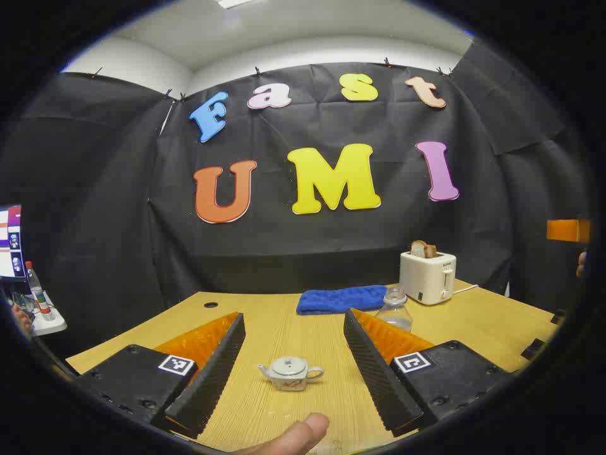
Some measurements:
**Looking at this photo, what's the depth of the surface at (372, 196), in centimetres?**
71.3 centimetres.

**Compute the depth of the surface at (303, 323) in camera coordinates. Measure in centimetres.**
45.2 centimetres.

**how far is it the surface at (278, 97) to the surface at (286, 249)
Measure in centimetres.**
80.3 centimetres.

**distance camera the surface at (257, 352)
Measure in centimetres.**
32.6 centimetres.

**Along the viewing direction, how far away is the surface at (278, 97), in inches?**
30.4 inches.

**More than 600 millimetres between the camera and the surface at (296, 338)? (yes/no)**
No.

